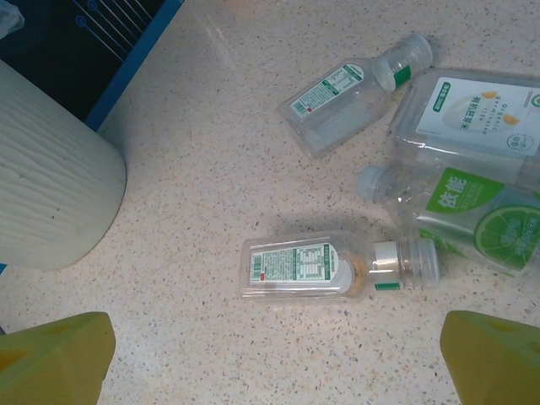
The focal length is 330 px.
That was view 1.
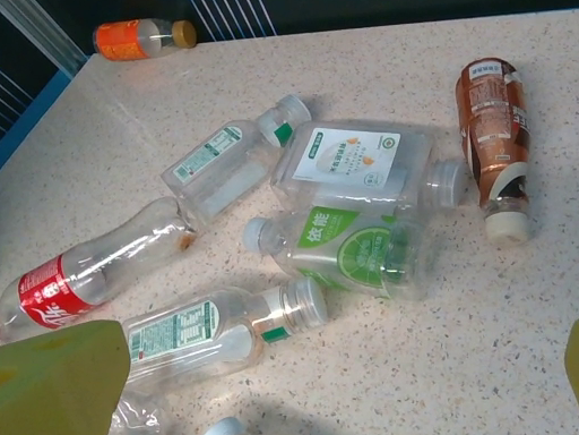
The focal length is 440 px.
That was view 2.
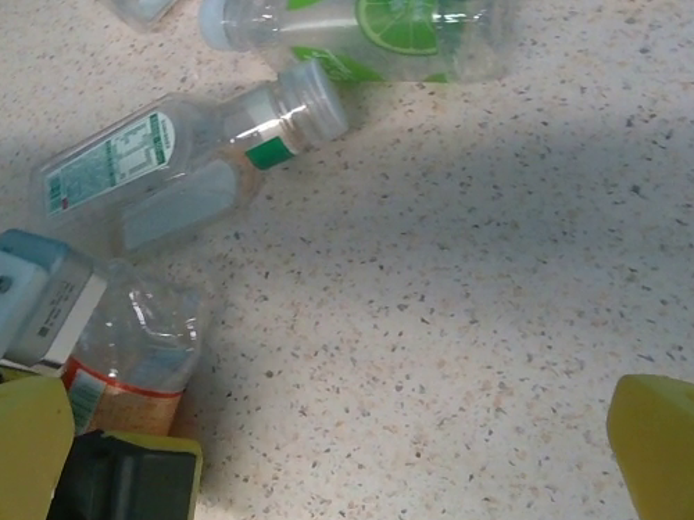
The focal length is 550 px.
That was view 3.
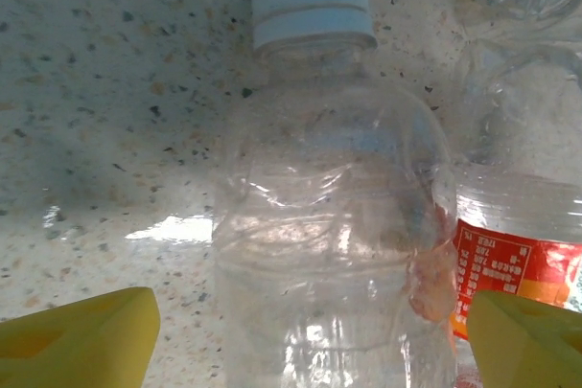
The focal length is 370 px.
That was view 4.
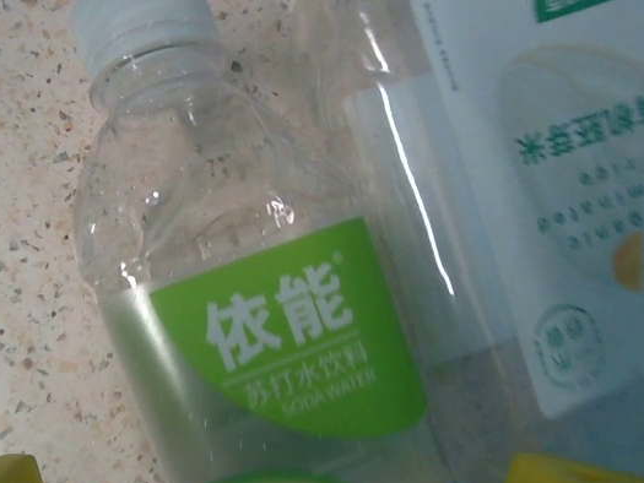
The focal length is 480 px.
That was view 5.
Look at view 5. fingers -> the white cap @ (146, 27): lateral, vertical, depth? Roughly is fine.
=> Left 26 mm / up 79 mm / forward 43 mm
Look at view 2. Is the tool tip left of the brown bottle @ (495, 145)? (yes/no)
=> Yes
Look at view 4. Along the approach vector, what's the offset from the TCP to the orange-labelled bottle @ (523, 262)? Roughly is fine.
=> 8 mm
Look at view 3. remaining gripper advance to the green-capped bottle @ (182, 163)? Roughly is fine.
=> 162 mm
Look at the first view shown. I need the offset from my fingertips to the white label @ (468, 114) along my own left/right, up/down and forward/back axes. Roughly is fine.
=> Right 161 mm / up 20 mm / forward 209 mm
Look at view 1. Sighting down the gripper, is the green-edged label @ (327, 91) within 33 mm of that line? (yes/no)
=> No
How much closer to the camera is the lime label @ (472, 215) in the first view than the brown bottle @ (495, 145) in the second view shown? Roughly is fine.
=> 123 mm
